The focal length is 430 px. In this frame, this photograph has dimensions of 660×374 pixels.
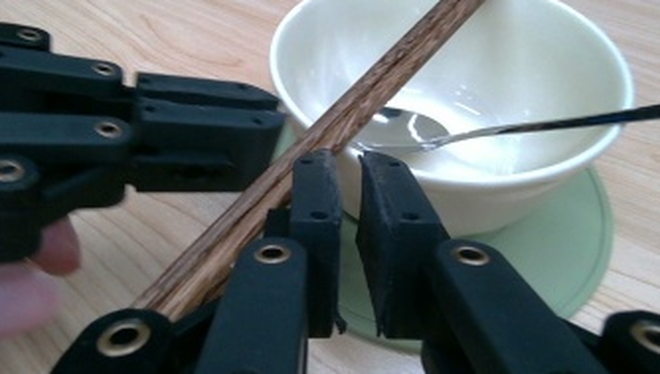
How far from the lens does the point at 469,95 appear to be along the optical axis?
0.674 ft

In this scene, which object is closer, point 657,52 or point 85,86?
point 85,86

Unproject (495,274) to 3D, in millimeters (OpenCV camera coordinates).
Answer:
(25, 13, 66)

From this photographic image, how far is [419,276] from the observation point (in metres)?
0.077

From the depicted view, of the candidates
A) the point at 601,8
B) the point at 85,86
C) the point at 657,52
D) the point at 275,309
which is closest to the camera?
the point at 275,309

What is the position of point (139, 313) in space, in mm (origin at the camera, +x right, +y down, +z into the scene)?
(-26, 17, 58)

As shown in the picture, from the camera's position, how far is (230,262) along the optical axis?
0.083m

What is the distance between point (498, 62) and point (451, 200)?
10.1cm

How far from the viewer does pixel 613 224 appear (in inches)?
7.31

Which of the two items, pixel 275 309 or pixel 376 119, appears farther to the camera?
pixel 376 119

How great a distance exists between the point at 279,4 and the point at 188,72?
3.68 inches

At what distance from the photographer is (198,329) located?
62 mm

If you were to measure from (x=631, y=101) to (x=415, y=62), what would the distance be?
0.220 feet

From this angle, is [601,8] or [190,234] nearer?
[190,234]

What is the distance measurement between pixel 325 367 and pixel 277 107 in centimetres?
9.3

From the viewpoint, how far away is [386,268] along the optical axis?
0.077m

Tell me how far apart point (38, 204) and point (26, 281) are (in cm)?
2.8

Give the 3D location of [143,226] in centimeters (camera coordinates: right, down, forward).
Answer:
(-8.2, 1.7, 18.6)

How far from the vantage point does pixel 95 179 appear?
0.092m

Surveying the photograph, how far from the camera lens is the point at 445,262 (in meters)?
0.069

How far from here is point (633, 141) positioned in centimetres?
22.0

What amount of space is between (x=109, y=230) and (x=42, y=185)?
0.361ft

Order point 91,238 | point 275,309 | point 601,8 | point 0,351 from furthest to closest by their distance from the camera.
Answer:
point 601,8 > point 91,238 > point 0,351 > point 275,309
